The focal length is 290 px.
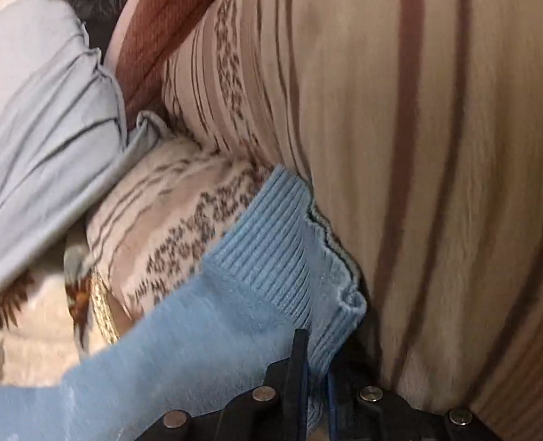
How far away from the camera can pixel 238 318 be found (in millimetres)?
141

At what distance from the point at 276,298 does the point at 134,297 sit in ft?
0.365

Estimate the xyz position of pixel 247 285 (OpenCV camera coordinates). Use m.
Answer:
(-0.012, 0.032, 0.141)

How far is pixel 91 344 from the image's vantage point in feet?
0.572

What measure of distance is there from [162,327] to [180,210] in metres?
0.085

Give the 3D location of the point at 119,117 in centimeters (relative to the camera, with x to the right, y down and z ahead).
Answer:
(-15.7, -10.9, 25.6)

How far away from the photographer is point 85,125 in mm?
232

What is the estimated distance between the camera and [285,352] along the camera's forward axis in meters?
0.121

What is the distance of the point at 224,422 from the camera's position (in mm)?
58

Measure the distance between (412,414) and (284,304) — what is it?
0.083 m

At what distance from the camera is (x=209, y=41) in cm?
19.7

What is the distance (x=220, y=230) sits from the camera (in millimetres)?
182

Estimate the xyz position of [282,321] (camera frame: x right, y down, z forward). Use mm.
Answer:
(5, 47, 130)

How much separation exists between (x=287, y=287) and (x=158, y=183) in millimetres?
157

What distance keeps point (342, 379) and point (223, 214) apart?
13.6 cm

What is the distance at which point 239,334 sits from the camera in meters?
0.136

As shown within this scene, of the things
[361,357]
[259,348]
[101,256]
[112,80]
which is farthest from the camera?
[112,80]

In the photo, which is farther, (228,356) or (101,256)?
(101,256)

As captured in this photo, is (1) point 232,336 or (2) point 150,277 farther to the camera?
(2) point 150,277

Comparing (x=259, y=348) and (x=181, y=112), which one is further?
(x=181, y=112)

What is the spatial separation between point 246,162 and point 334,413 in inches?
7.35

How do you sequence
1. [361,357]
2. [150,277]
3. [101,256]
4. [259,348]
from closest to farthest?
[361,357] → [259,348] → [150,277] → [101,256]

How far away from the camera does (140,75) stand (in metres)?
0.303
